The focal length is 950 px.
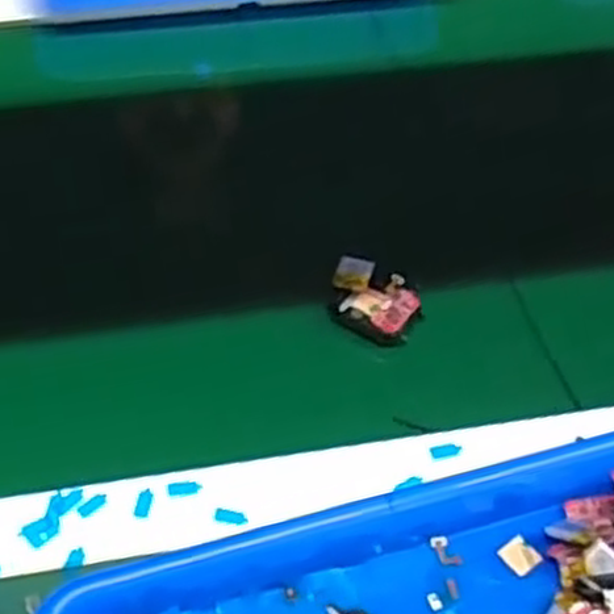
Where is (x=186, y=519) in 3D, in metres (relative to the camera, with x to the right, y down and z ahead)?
(-0.058, 0.101, 0.441)

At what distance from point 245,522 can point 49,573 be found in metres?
0.09

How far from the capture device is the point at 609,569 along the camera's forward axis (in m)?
0.42

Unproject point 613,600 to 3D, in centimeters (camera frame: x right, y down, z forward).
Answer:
(12.9, 12.5, 40.3)

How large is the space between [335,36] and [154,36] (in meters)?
0.14

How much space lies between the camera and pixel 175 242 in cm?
114.8

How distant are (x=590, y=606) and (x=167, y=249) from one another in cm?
82.3

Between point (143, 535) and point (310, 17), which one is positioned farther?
point (310, 17)

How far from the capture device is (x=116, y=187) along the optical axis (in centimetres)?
111.4

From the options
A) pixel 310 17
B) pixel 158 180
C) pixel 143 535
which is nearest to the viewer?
pixel 143 535

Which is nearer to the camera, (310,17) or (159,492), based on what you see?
(159,492)

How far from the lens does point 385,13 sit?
2.522ft

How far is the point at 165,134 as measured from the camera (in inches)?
43.22

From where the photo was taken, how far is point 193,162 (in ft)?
3.66

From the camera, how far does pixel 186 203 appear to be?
1137mm

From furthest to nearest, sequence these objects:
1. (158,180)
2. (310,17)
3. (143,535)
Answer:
(158,180), (310,17), (143,535)

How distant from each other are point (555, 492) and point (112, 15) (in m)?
0.48

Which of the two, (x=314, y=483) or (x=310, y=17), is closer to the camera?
(x=314, y=483)

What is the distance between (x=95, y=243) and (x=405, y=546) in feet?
2.57

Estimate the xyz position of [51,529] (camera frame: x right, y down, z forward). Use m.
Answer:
(-0.120, 0.105, 0.431)

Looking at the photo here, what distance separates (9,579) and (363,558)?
161 mm

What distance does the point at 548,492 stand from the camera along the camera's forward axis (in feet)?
1.51

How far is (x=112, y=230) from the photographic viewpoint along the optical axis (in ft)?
3.71
